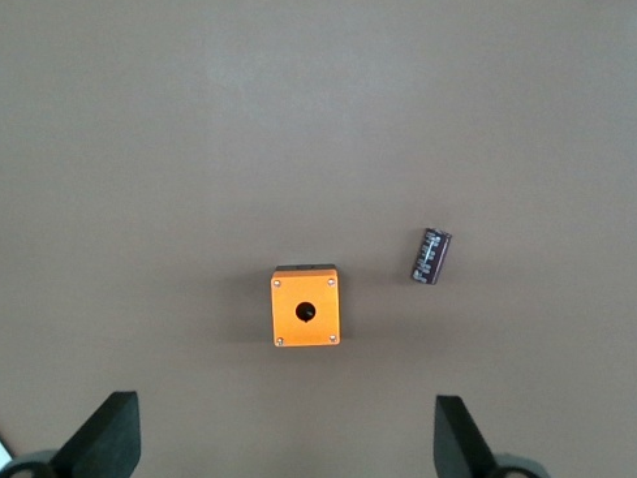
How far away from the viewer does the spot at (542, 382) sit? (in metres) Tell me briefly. The depth of the spot at (542, 382) is 0.624 metres.
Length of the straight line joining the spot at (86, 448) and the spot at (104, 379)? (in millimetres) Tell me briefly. Taking depth into account, the spot at (86, 448) and the spot at (104, 379) are 562 millimetres apart.
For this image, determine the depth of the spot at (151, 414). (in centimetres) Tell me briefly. From the viewpoint of this photo, the spot at (151, 414) is 63.6 centimetres away.
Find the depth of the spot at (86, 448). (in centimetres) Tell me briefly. The distance between the lens and the spot at (86, 448) is 12.1 centimetres.
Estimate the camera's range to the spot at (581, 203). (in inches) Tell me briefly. In camera coordinates, the spot at (581, 203) has a depth of 23.1 inches.
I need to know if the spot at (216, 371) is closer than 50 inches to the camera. yes
